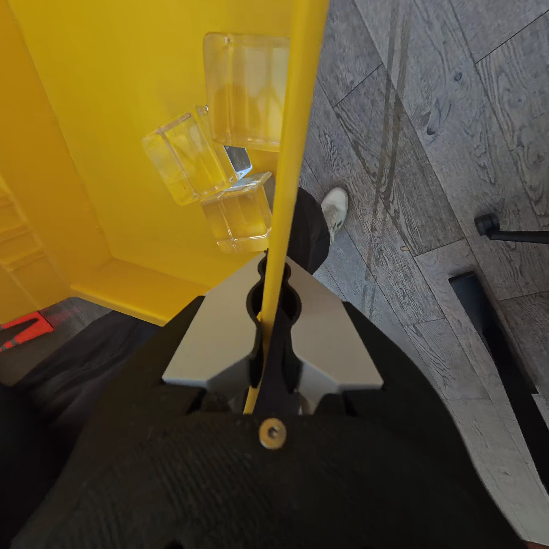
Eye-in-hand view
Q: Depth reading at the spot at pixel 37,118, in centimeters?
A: 16.1cm
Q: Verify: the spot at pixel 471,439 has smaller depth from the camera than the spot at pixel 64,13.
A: no
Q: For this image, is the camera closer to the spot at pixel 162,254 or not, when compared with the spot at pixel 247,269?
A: no
